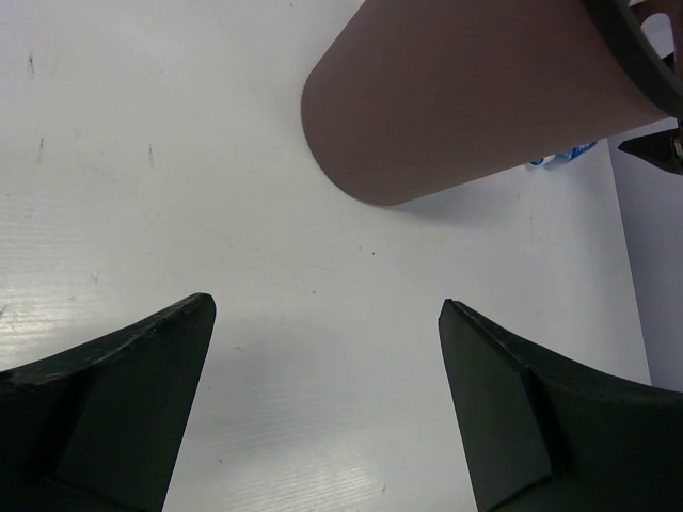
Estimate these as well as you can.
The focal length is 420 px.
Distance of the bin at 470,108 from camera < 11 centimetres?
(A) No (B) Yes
A
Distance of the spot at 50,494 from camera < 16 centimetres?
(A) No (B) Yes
B
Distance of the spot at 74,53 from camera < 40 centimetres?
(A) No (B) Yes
B
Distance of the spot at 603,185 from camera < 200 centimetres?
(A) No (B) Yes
B
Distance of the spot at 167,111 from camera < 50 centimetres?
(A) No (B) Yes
B
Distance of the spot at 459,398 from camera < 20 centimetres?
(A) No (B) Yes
B
